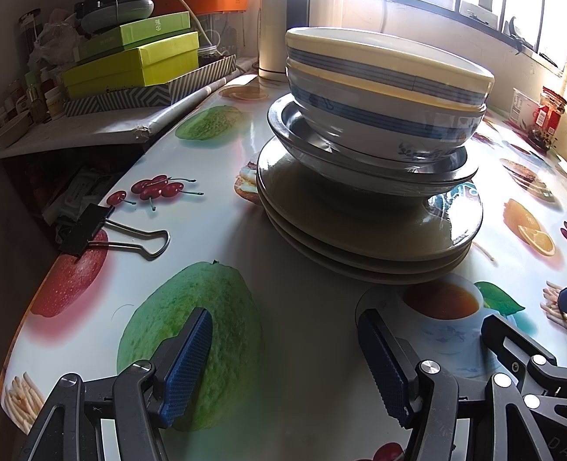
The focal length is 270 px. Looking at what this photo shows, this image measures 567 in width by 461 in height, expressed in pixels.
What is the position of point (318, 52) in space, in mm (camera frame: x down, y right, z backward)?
(-67, 13, -84)

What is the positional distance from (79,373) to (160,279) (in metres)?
0.073

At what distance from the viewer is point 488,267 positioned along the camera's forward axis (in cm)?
14.2

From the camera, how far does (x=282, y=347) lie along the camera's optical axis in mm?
113

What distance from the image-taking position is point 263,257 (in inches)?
5.87

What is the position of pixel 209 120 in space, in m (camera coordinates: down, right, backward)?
(-0.123, -0.082, -0.274)

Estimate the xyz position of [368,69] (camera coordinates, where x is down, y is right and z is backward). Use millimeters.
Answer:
(-57, 30, -79)

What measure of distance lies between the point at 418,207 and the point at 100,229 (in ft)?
0.693

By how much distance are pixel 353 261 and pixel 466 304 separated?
80 millimetres

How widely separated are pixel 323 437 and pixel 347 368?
0.110 feet

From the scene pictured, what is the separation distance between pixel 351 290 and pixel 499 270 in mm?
114

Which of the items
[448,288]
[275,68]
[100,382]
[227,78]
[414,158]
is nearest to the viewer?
[100,382]

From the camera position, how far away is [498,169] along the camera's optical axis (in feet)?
0.778

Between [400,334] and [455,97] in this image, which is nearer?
[455,97]

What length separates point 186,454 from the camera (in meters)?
0.076

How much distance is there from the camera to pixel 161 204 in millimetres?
180

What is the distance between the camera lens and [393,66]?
74 millimetres

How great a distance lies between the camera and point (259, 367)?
0.107m

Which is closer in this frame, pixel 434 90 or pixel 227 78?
pixel 434 90

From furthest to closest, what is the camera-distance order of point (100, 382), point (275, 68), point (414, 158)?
point (275, 68) > point (414, 158) > point (100, 382)

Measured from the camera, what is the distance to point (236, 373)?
0.342 feet

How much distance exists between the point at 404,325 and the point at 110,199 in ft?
0.744

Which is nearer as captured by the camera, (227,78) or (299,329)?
(299,329)
